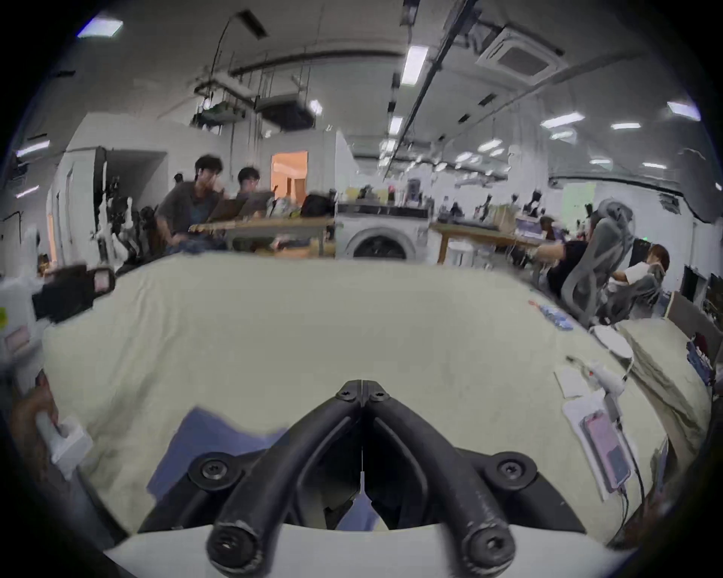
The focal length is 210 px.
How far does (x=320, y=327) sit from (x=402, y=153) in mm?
8638

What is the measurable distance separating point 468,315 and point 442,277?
33.6cm

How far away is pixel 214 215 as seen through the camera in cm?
112.6

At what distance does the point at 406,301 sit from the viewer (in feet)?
1.975

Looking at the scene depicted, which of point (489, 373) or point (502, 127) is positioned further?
point (502, 127)

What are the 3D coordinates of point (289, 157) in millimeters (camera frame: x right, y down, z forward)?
(-2170, -3975, 5434)

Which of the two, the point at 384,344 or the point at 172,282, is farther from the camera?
the point at 172,282

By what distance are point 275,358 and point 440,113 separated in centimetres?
935.0

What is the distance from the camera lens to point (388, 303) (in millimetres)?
586

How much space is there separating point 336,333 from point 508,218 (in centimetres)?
141.6

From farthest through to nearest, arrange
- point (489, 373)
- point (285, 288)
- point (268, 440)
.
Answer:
point (285, 288) > point (489, 373) > point (268, 440)

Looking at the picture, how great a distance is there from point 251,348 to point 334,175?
20.492ft

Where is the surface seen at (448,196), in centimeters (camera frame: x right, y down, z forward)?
(327.1, -346.2, 712.8)

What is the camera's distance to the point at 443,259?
138.3 centimetres

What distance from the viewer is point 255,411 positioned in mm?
243

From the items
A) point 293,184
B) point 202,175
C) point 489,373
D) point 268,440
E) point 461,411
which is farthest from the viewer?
point 293,184

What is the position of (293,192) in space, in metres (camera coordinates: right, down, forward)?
(-2.106, -3.012, 6.042)

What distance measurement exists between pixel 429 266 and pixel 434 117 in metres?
8.639

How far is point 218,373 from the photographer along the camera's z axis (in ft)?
0.961

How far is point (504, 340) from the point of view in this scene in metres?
0.421

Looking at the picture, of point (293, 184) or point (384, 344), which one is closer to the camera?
point (384, 344)

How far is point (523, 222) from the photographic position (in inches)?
55.89

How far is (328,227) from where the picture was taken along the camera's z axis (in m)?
1.341
